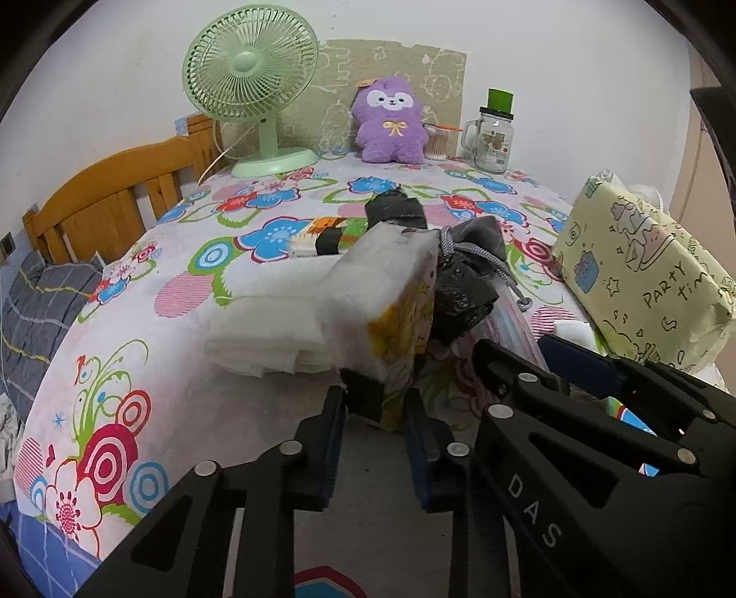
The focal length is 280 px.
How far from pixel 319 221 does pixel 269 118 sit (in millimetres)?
367

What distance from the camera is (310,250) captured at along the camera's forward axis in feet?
0.633

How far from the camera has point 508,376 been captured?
3.92 inches

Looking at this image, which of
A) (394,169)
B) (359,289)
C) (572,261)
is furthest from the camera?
(394,169)

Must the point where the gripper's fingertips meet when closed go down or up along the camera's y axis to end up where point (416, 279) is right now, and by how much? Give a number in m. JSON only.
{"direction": "up", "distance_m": 0.048}

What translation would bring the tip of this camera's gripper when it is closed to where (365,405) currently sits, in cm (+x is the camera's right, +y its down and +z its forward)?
(-0.2, -0.1, -2.1)

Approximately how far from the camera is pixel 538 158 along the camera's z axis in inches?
22.82

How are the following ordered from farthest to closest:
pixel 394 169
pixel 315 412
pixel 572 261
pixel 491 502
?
pixel 394 169 → pixel 572 261 → pixel 315 412 → pixel 491 502

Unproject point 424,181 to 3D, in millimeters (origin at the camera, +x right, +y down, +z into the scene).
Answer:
(81, -211, 387)

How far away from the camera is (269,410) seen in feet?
0.416

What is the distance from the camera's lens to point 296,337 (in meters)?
0.119

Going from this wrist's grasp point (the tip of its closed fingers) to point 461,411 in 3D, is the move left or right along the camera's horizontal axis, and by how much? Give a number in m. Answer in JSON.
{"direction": "right", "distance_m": 0.044}

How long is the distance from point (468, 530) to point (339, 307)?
0.219ft

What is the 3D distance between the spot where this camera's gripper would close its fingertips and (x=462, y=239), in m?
0.107

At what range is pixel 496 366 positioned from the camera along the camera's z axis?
0.358ft

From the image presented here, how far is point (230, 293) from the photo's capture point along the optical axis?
18.8 cm

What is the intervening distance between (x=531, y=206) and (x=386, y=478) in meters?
0.419

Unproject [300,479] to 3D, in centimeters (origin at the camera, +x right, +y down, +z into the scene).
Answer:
(-1.9, 4.3, 6.8)

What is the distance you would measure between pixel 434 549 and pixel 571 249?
23.8 cm

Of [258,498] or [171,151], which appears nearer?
[258,498]

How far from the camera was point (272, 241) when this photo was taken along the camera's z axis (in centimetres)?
23.9

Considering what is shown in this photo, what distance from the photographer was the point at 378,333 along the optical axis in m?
0.081

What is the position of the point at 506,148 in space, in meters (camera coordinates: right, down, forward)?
(0.271, -0.346, 0.443)

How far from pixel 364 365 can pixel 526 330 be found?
0.095m

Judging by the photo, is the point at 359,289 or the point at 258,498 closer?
the point at 258,498

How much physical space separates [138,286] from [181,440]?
0.571 ft

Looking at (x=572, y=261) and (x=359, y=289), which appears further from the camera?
(x=572, y=261)
